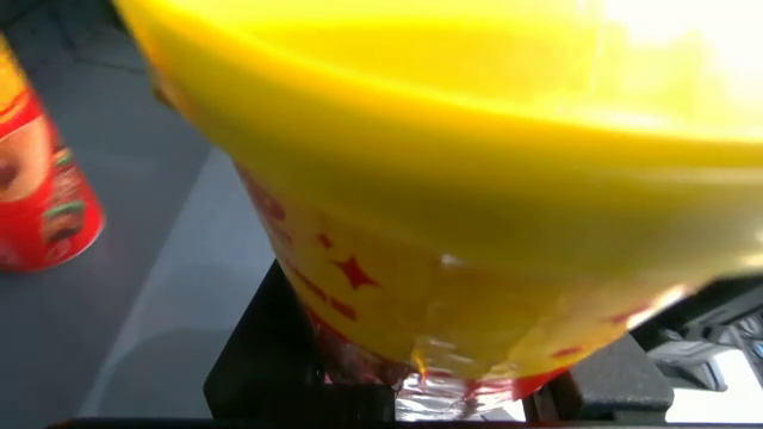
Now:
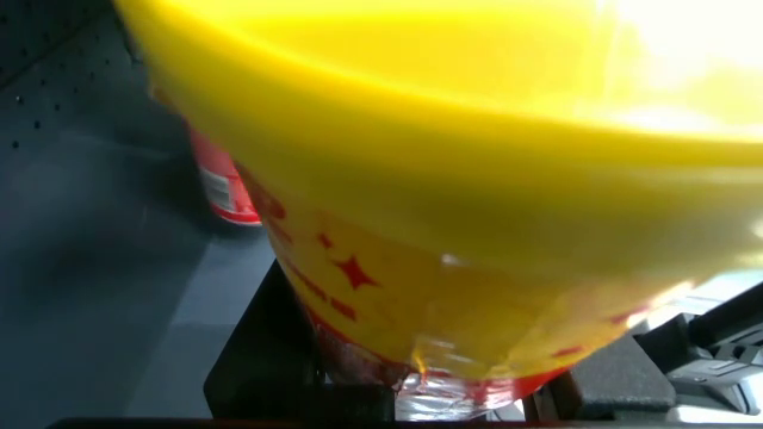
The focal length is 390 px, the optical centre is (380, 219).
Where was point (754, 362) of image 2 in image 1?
[721, 341]
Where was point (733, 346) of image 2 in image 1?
[702, 327]
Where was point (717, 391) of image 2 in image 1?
[687, 371]
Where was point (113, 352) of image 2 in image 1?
[50, 374]
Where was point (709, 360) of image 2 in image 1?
[680, 341]
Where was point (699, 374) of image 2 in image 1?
[670, 356]
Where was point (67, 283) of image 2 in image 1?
out of view
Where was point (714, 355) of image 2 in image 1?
[684, 336]
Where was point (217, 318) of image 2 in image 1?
[169, 330]
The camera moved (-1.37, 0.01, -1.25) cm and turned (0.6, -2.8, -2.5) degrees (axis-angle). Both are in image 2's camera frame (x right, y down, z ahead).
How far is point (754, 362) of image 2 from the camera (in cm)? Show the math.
In image 1: (721, 341)
Lens distortion: small
Without the rotation = (721, 341) rotated by (-0.6, 2.8, 2.5) degrees = (751, 367)
Parallax in y = 367 - 362 = 5 px, too small to triangulate
Depth ≈ 36.8 cm
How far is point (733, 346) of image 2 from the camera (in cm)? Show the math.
In image 1: (702, 327)
Lens distortion: small
Without the rotation = (702, 327) rotated by (-0.6, 2.8, 2.5) degrees = (731, 351)
Parallax in y = 351 - 346 = 5 px, too small to triangulate
Depth ≈ 35.3 cm
